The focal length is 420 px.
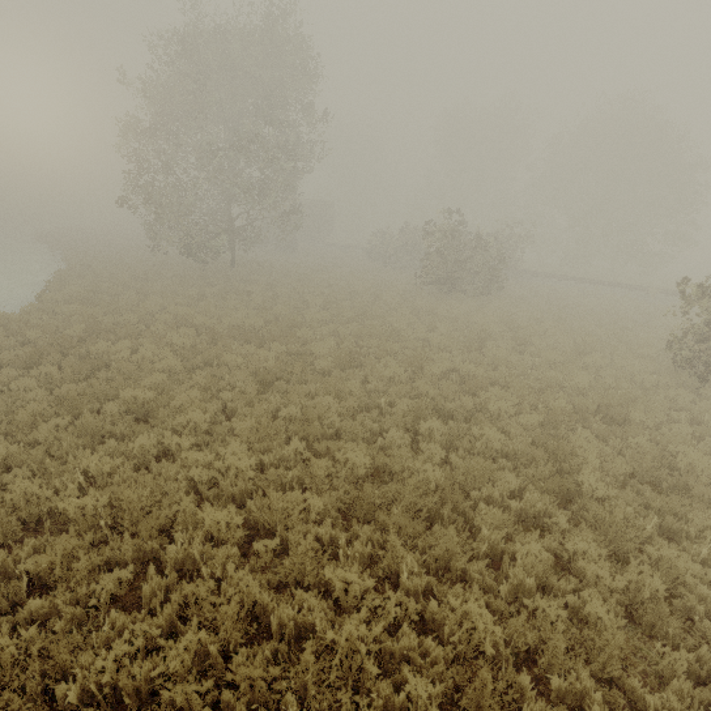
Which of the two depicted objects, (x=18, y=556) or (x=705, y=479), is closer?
(x=18, y=556)

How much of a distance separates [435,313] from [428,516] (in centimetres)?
1393

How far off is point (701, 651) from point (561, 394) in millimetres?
6498

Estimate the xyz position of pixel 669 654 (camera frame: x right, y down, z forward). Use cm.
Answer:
(340, 324, 456)

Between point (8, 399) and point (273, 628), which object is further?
point (8, 399)

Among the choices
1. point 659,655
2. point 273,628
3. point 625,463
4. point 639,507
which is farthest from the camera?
point 625,463

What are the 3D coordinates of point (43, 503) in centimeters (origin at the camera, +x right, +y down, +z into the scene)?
(-447, 213, 579)

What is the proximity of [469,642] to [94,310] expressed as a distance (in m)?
15.5

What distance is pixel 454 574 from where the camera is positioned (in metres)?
5.33

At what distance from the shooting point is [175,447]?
281 inches

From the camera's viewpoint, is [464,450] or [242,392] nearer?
[464,450]

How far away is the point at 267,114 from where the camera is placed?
20.4 metres

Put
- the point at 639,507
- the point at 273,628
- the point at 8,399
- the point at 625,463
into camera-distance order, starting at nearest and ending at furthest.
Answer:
the point at 273,628 → the point at 639,507 → the point at 625,463 → the point at 8,399

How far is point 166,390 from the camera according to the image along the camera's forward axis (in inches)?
368

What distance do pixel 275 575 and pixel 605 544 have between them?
435cm

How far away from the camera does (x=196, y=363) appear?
11.2 m

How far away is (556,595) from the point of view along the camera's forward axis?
5226mm

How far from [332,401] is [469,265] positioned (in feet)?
54.8

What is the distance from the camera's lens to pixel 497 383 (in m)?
11.6

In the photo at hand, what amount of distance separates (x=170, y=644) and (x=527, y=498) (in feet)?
17.3

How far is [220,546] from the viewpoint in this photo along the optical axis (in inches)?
200
